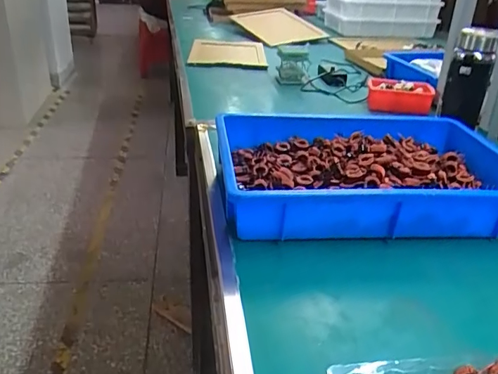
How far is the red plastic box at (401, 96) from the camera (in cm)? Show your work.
Edge pixels: (367, 93), (433, 99)
True size ~ 16.9 cm
Size in the image = sqrt((433 - 367)**2 + (99 - 93)**2) = 66 px
Focal length ~ 470 px
Distance from the camera = focal length * true size / size in the image = 470 * 16.9 / 66 = 120.3 cm
